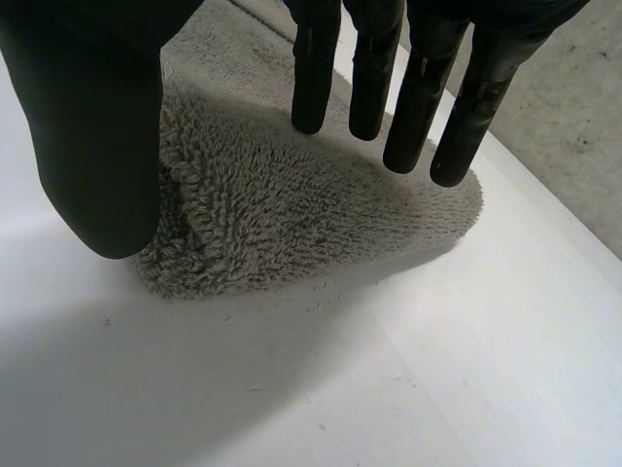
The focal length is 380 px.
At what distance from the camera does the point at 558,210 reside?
1.706ft

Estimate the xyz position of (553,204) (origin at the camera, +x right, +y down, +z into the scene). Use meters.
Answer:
(0.342, -0.036, 0.528)

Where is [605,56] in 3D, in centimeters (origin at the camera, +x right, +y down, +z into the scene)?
(41.0, -23.8, 52.1)

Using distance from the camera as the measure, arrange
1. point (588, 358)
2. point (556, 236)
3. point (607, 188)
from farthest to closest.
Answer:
point (607, 188)
point (556, 236)
point (588, 358)

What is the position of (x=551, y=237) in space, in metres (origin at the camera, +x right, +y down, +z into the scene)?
(0.260, 0.008, 0.404)

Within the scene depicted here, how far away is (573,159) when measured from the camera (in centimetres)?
56.1

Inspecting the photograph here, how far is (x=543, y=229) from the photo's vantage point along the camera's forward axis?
41.0 centimetres

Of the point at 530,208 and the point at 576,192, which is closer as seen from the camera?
the point at 530,208

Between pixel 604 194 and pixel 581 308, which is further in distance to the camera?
pixel 604 194

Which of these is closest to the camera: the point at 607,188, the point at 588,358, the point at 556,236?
the point at 588,358

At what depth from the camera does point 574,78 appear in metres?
0.547

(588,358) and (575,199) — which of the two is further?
(575,199)

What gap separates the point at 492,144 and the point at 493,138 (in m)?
0.040

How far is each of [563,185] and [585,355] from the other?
0.403 meters

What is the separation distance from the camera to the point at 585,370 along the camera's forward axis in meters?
0.245

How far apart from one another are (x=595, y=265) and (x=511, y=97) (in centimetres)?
30.3

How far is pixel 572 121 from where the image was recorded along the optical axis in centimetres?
55.5

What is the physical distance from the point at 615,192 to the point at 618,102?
0.122m

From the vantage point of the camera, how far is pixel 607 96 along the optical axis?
20.68 inches

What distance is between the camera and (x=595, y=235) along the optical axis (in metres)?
0.556

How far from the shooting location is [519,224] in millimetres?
368

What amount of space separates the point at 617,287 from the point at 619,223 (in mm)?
167

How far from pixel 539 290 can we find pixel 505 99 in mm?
441
